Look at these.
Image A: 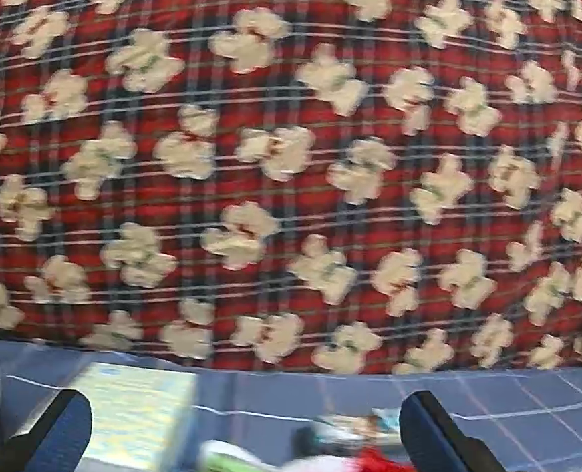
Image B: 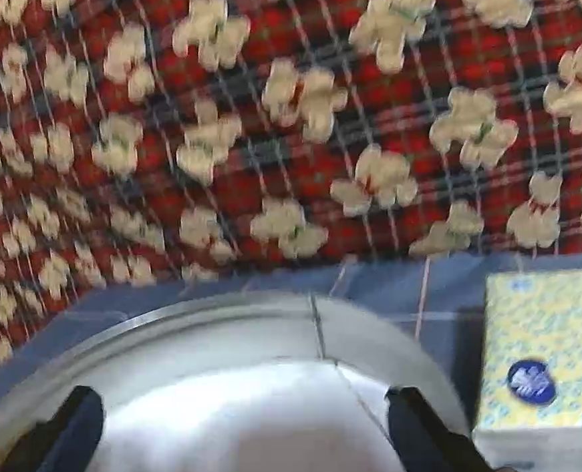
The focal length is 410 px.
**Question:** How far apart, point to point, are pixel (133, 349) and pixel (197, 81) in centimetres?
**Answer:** 24.2

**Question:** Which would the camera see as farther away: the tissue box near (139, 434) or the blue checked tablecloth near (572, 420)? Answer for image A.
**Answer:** blue checked tablecloth

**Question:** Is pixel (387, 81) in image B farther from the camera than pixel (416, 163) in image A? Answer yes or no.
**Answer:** No.

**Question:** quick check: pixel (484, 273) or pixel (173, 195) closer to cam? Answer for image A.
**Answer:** pixel (173, 195)

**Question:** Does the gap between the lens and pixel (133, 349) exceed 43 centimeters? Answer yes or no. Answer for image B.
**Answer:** No.

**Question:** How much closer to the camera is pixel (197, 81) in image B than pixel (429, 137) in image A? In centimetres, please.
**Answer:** 9.8

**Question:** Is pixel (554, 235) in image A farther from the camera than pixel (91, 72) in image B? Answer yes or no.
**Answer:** Yes.

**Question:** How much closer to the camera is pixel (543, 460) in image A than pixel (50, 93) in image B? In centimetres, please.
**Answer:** 12.1

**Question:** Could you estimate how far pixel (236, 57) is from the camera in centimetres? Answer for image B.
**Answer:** 33.5

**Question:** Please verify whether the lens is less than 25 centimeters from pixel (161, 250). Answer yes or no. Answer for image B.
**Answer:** No.

